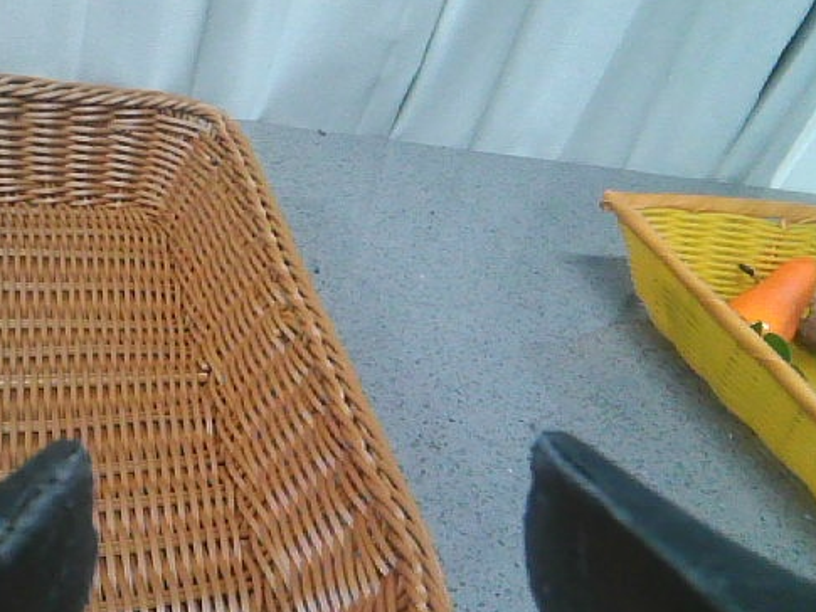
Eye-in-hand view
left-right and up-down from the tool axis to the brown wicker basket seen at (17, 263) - Left: 0.134 meters, down: 0.051 meters
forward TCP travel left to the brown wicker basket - 0.280 meters
